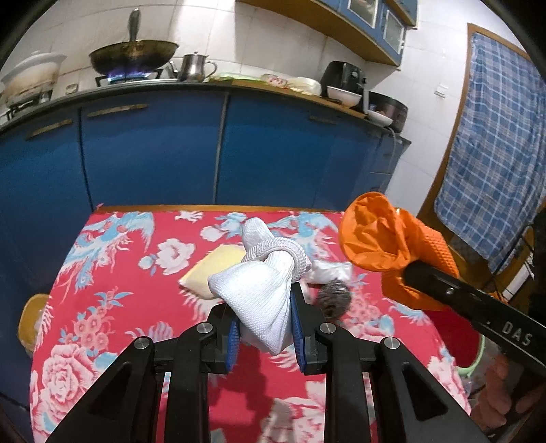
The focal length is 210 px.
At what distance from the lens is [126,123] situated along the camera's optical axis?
361 millimetres

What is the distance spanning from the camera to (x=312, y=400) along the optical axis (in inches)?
6.31

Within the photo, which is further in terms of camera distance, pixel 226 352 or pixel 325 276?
pixel 325 276

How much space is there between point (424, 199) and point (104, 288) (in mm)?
1577

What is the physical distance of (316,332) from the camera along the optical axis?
0.077 metres

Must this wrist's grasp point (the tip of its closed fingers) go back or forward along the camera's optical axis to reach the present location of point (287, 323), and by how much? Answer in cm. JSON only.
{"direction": "back", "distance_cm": 3.4}

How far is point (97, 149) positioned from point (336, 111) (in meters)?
0.784

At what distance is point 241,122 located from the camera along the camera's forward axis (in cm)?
53.1

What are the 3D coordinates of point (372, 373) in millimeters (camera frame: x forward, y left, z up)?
(62, -41, -56)

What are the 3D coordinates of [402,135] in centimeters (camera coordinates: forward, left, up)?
(112.1, -91.9, 67.2)

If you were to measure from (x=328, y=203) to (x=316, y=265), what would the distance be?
0.791m

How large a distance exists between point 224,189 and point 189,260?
15.79 inches

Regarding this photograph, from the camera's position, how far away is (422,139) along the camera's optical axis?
100.8 cm

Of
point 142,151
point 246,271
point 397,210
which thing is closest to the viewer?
point 246,271

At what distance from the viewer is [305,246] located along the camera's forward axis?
1.182 ft

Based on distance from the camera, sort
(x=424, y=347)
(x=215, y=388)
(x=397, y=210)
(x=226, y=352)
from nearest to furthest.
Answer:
(x=226, y=352)
(x=397, y=210)
(x=215, y=388)
(x=424, y=347)

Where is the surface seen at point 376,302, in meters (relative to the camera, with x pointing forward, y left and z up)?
(0.278, -0.165, -0.106)

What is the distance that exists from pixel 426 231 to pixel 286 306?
0.103 meters

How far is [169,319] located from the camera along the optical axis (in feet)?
0.683

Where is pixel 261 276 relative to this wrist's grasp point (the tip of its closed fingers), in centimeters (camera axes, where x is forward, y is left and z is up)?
(-3.8, 0.3, 1.5)

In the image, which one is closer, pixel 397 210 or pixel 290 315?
pixel 290 315

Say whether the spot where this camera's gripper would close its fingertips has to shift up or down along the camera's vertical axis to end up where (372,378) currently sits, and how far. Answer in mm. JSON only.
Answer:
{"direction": "down", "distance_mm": 22}

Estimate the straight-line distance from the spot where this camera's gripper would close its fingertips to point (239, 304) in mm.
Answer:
50

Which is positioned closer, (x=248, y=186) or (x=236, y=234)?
(x=236, y=234)

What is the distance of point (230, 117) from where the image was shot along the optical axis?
0.506 m

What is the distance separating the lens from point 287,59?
0.883 m

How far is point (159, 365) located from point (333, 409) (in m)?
0.065
